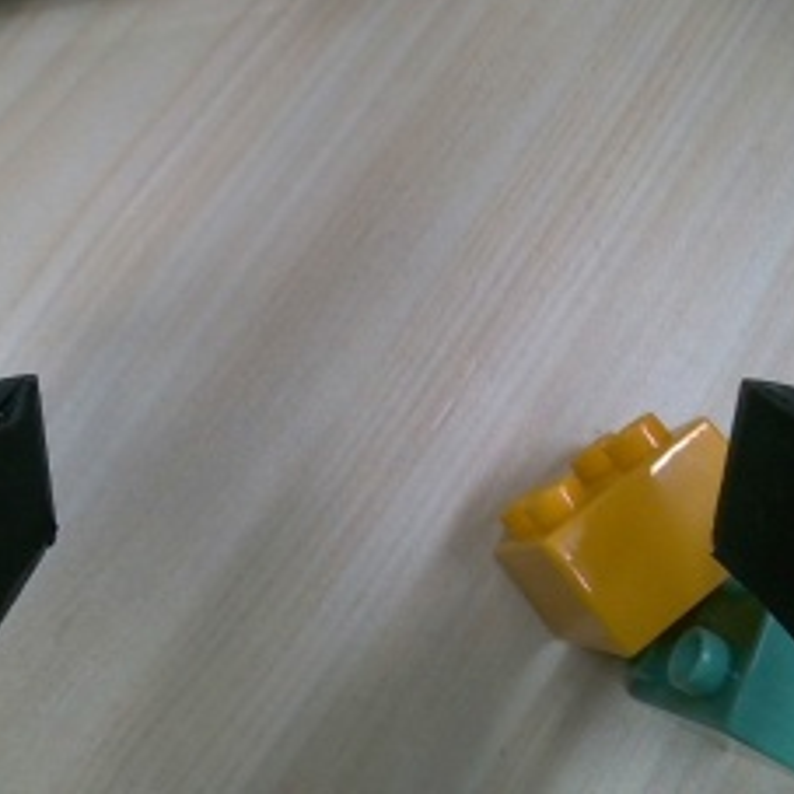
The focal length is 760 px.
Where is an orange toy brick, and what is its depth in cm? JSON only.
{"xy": [606, 547], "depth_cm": 10.9}
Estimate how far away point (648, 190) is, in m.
0.156
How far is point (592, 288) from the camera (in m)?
0.150
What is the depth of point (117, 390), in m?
0.146
